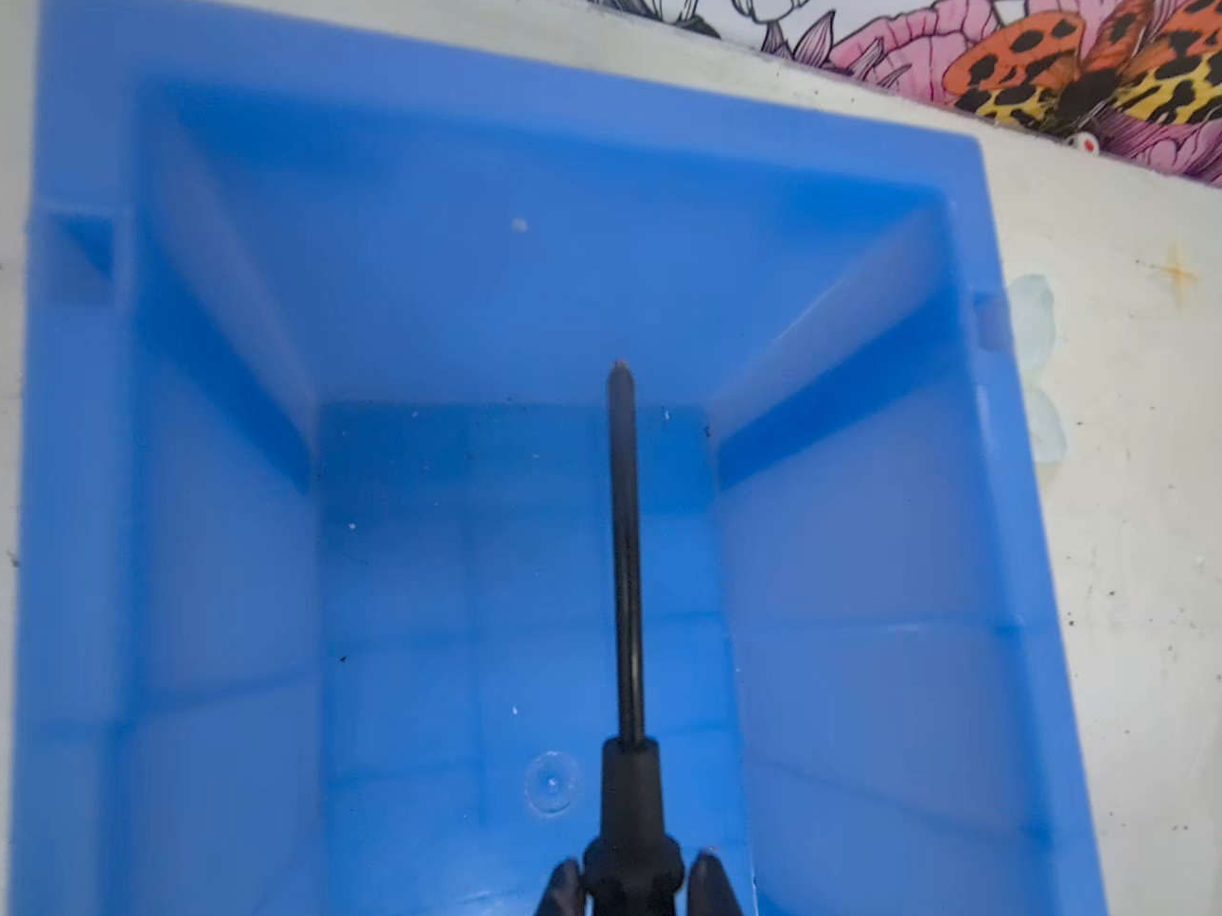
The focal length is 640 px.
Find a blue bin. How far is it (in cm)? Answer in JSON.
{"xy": [323, 757], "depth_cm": 17.7}
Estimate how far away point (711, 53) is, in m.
0.274
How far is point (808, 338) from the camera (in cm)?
16.2
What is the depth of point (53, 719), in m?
0.074
